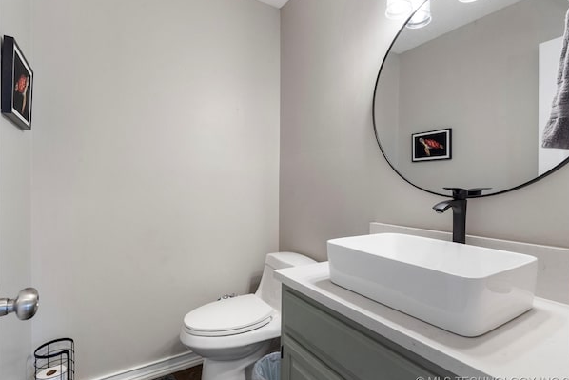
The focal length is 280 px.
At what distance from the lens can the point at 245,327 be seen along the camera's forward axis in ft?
4.46

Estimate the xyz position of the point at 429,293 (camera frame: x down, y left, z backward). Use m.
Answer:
(0.23, -0.32, -0.63)

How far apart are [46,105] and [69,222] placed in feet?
1.93

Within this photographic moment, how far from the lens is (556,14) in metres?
0.82

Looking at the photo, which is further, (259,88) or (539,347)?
(259,88)

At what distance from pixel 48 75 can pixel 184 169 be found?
0.78 meters

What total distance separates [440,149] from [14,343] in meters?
1.81

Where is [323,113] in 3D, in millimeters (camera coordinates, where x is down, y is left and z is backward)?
(-447, -232, -1652)

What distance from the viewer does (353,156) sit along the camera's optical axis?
1467 mm

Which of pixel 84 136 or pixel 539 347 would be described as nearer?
pixel 539 347

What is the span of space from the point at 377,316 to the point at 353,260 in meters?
0.17

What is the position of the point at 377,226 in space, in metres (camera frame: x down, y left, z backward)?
(0.17, -0.43, -1.29)

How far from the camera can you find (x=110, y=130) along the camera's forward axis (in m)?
1.53

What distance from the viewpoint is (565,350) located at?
55cm

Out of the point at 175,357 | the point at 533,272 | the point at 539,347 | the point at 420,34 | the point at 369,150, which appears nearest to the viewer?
the point at 539,347

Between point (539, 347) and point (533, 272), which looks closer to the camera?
point (539, 347)

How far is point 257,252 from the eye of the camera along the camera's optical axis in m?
2.00

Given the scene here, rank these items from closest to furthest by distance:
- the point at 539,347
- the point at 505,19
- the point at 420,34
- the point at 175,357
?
1. the point at 539,347
2. the point at 505,19
3. the point at 420,34
4. the point at 175,357

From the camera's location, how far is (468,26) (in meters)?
1.02

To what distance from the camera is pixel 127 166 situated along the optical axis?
158cm

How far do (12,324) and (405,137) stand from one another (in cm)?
172

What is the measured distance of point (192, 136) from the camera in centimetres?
176

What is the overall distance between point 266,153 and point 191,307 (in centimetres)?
112
